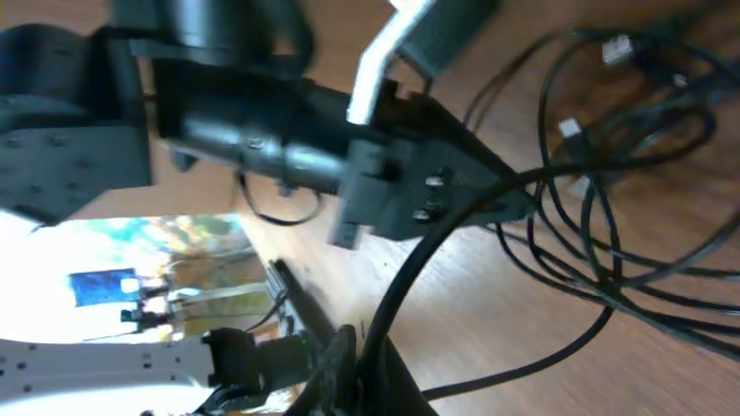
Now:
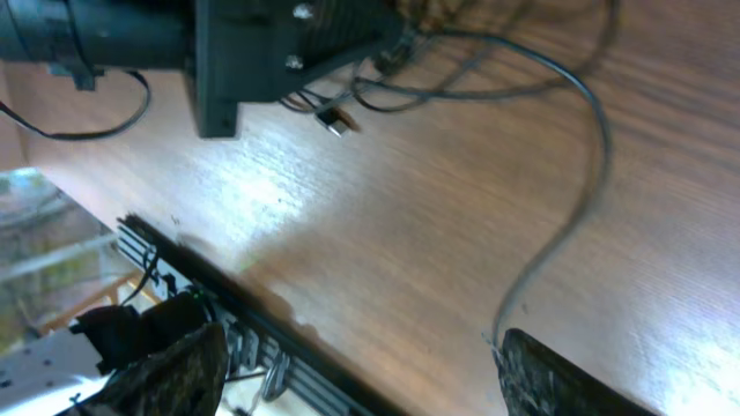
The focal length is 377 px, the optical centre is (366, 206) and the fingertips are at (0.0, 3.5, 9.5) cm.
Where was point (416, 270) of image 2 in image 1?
[502, 364]
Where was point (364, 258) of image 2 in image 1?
[452, 337]
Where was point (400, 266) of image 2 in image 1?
[486, 355]
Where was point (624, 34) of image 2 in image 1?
out of view
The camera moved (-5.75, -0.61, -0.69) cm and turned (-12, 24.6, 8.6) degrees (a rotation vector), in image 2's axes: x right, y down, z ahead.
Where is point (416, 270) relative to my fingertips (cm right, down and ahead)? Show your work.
In image 1: (502, 364)
Lens distortion: small
Corrected for the turn = (502, 364) rotated by (12, -24.6, -8.6) degrees = (346, 262)
Disparity in x = 346 - 416 = -70 px
Pixels from centre = 346 - 366 = -20 px
Depth = (focal length * move right - pixels from centre * move ahead) / disparity = (377 * (-5.75) - (-20) * (-0.69)) / (-70) = (-2167.75 - 13.8) / (-70) = -2181.55 / (-70) = 31.2 cm
Right of the camera = (x - centre x) * depth / focal length = (416 - 366) * 31.2 / 377 = 4.1 cm
Down from the camera = (y - centre y) * depth / focal length = (270 - 206) * 31.2 / 377 = 5.3 cm
Offset = (right, down, depth) - fingertips = (4.1, 5.3, 31.2) - (0.0, 3.5, 9.5) = (4.1, 1.8, 21.7) cm
Is that point where the fingertips would close? no
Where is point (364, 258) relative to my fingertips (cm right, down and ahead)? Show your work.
In image 1: (452, 337)
Lens distortion: small
Corrected for the turn = (452, 337) rotated by (12, -24.6, -8.6) degrees = (299, 250)
Disparity in x = 299 - 364 = -65 px
Pixels from centre = 299 - 366 = -67 px
Depth = (focal length * move right - pixels from centre * move ahead) / disparity = (377 * (-5.75) - (-67) * (-0.69)) / (-65) = (-2167.75 - 46.23) / (-65) = -2213.98 / (-65) = 34.1 cm
Right of the camera = (x - centre x) * depth / focal length = (364 - 366) * 34.1 / 377 = -0.2 cm
Down from the camera = (y - centre y) * depth / focal length = (258 - 206) * 34.1 / 377 = 4.7 cm
Offset = (right, down, depth) - fingertips = (-0.2, 4.7, 34.1) - (0.0, 3.5, 9.5) = (-0.2, 1.2, 24.6) cm
Is that point where the fingertips would close? no
